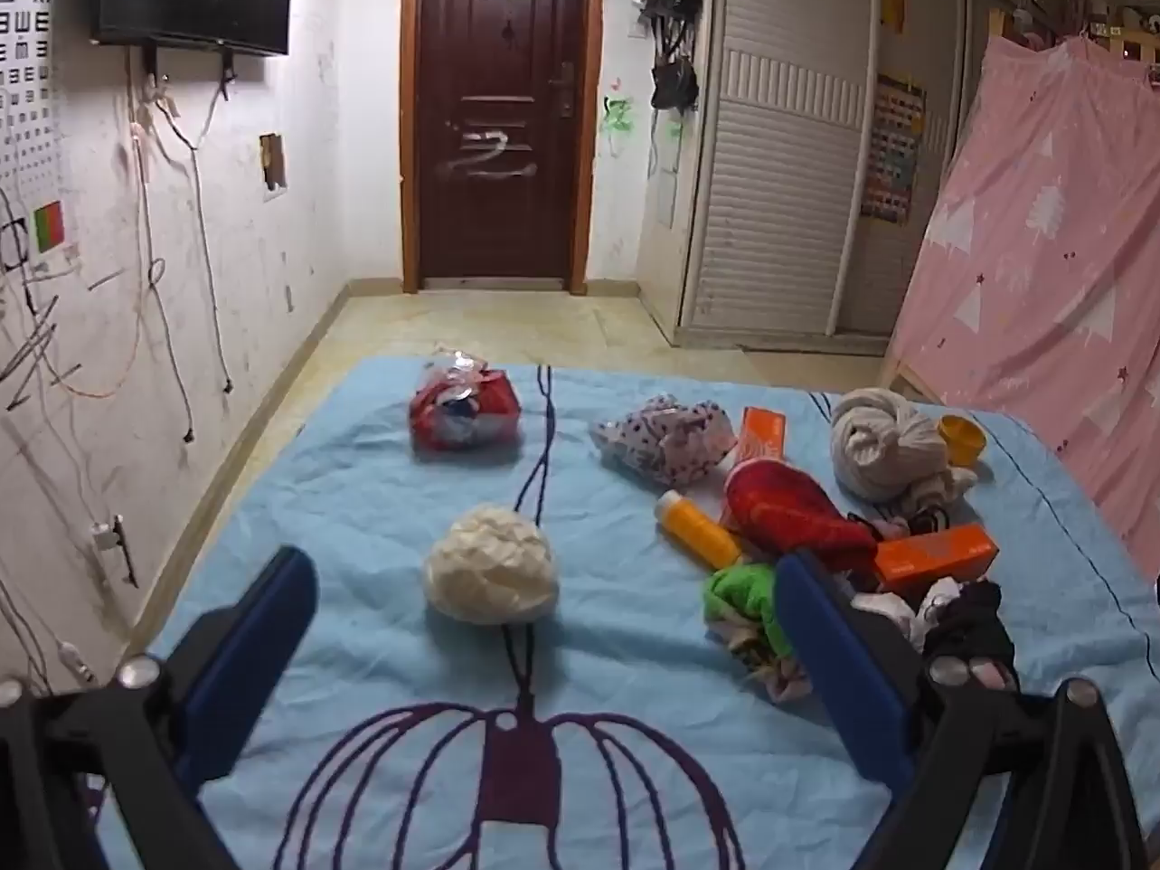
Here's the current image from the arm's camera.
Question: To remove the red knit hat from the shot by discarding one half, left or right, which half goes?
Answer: Right.

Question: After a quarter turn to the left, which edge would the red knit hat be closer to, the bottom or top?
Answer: Top.

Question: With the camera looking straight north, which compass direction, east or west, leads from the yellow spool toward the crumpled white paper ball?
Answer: West.

